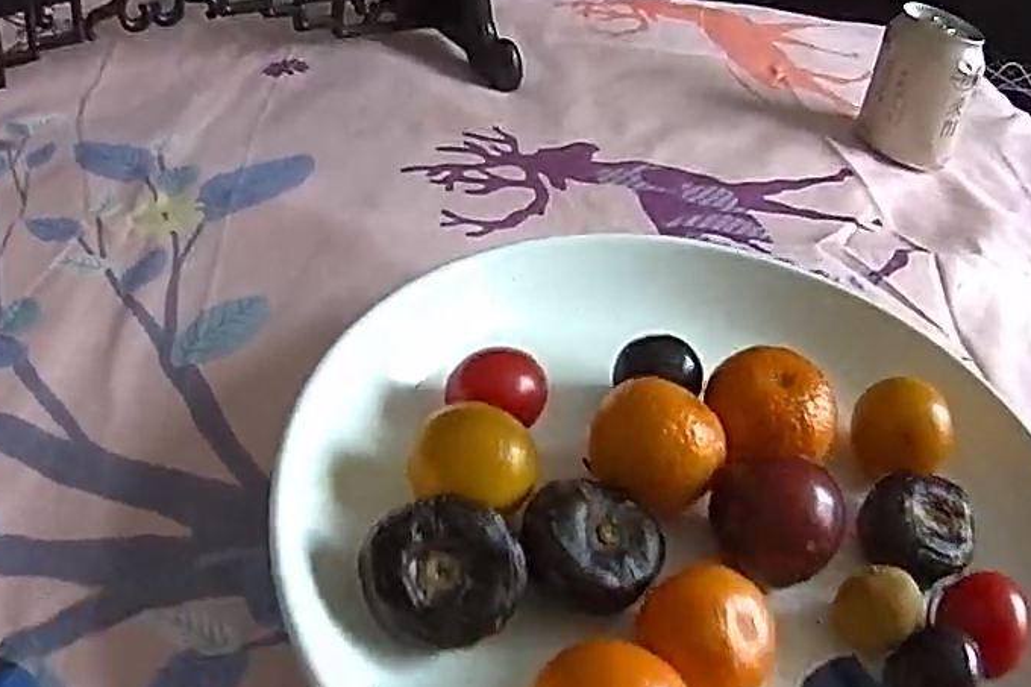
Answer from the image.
Input: Can the hand, opened 1 in, get around the dark wrinkled fruit?
Output: no
Input: How far off is the white plate from whoever took this picture? (Unit: inches) No need to be exact. Tell me briefly.
Output: Roughly 11 in from the viewpoint.
Input: Which would the camera see as farther away: the drink can or the dark wrinkled fruit? Tell me briefly.
Output: The drink can.
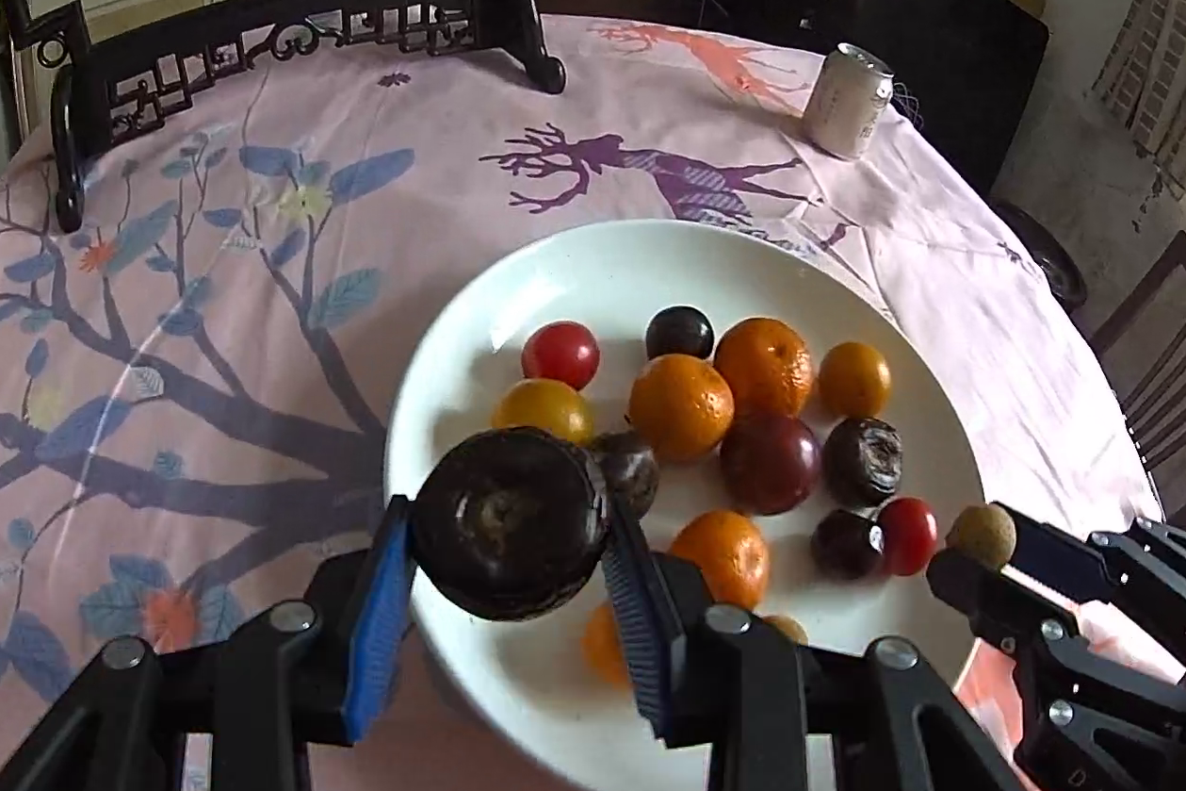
Input: Can the hand, opened 1 in, get around the dark wrinkled passion fruit at [509, 536]?
Output: no
Input: How far off is the drink can from whoever took this picture? (Unit: inches) No need to be exact. Tell me briefly.
Output: Roughly 15 in from the viewpoint.
Input: Which would the camera see as farther away: the white plate or the small tan round fruit at [981, 535]? Tell me briefly.
Output: The white plate.
